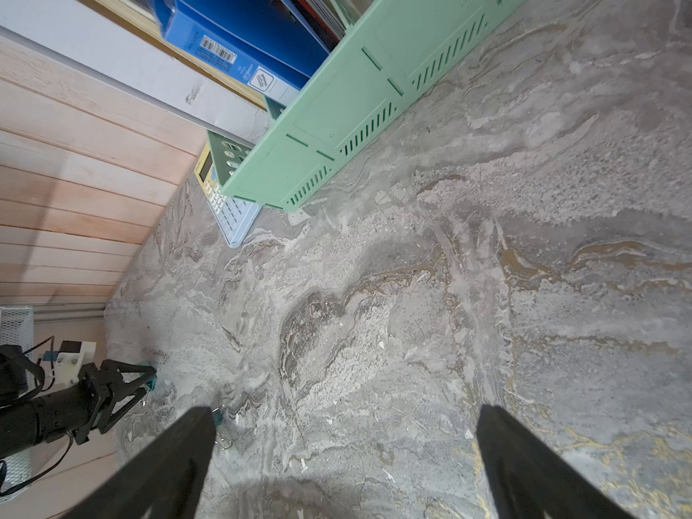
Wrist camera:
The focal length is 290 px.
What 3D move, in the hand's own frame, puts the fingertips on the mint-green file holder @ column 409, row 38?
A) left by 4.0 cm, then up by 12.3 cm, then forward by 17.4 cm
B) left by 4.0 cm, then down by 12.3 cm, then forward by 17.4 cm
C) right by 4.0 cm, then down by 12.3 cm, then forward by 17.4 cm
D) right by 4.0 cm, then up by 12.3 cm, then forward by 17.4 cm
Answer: D) right by 4.0 cm, then up by 12.3 cm, then forward by 17.4 cm
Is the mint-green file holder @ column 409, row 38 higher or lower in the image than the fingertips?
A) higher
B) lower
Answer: A) higher
